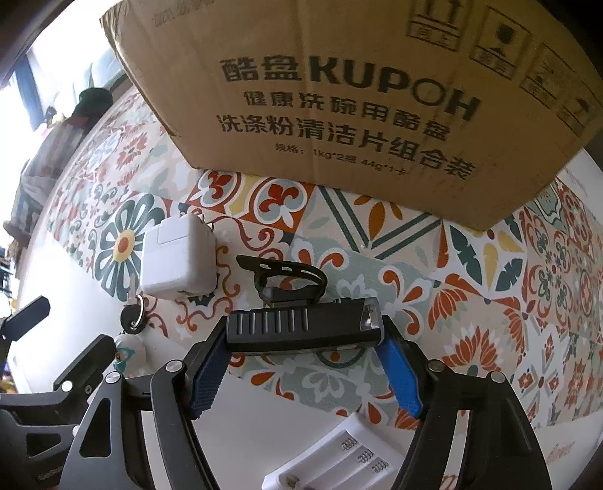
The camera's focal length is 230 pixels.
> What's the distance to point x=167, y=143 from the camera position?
Point x=167, y=143 sits about 18.6cm away.
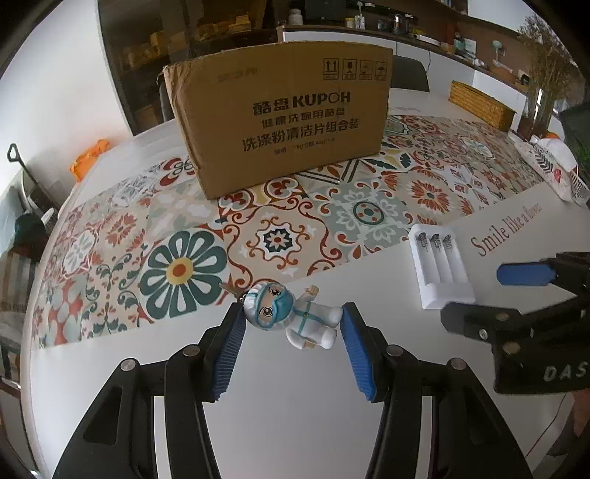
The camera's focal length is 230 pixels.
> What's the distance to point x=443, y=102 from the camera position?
Point x=443, y=102 sits about 53.2cm away.
